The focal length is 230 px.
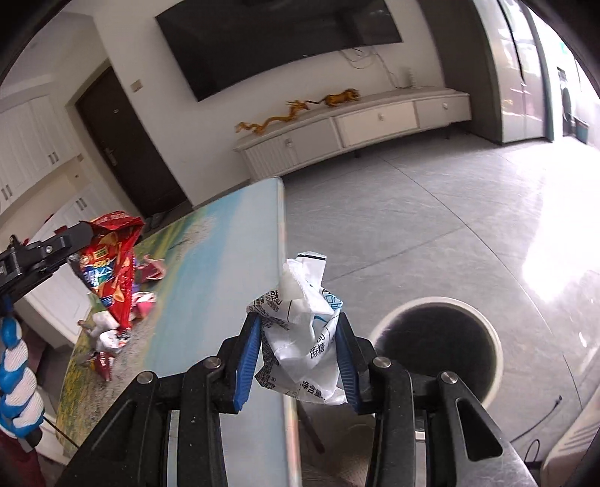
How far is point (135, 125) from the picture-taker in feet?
5.341

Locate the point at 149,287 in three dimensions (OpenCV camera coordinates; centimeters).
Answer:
(-26.7, 4.7, 35.8)

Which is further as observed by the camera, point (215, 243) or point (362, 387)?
point (215, 243)

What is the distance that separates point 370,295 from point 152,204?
2.604 m

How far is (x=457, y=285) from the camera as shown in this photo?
0.608m

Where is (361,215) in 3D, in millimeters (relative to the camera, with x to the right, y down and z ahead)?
(301, -210, 1021)

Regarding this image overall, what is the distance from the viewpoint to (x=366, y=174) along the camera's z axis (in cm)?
127.7

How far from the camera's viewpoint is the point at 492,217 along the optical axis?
716 mm

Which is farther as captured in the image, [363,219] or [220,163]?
[220,163]

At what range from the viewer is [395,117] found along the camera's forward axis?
1206 mm

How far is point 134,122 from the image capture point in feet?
5.263

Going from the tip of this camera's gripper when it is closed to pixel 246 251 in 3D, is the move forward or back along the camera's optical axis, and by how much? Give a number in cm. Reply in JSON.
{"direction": "forward", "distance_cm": 18.5}

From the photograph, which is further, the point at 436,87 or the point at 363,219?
the point at 436,87

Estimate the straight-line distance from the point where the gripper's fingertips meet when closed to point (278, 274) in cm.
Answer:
13.3

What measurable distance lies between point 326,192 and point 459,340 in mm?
1091

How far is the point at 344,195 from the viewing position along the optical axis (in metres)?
1.190

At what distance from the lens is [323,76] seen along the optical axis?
3.978 ft

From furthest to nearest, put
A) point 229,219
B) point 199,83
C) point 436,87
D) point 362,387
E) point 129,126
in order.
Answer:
point 129,126 → point 436,87 → point 199,83 → point 229,219 → point 362,387

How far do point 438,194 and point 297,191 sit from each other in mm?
831

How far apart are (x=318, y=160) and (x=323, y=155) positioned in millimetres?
42

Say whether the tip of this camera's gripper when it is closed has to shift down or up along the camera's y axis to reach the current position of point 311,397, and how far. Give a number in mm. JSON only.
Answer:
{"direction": "down", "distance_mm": 34}

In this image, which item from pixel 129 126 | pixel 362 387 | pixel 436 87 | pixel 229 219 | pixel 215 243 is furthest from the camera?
pixel 129 126

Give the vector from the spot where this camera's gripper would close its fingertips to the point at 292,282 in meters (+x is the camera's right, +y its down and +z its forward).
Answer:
(-0.003, -0.026, -0.013)

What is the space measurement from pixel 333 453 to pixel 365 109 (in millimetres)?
1640

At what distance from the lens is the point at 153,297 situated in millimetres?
313

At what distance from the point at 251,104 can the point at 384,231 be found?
1.220 meters

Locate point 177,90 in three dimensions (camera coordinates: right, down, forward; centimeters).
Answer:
(-82.8, -119.5, 111.6)
